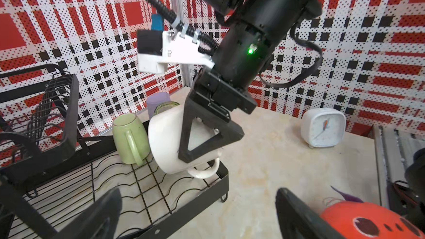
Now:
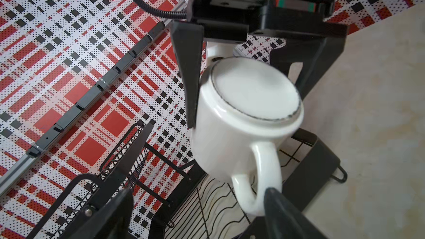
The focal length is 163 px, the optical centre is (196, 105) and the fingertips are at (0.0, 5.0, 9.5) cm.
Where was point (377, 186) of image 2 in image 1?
[239, 209]
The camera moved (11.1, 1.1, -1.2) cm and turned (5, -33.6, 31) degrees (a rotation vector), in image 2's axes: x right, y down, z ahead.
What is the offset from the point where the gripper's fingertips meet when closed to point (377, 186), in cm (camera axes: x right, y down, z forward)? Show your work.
In image 1: (239, 209)
Lens distortion: small, but non-square pixels can throw off triangulation
Depth by eye ~ 19.9 cm
Right of the camera ~ 22.2 cm
Down from the camera ~ 9.3 cm
Offset = (right, down, depth) - fingertips = (22.2, 9.3, 19.9) - (0.0, 5.0, 9.5) = (22.2, 4.3, 10.4) cm
Between the fingers? no
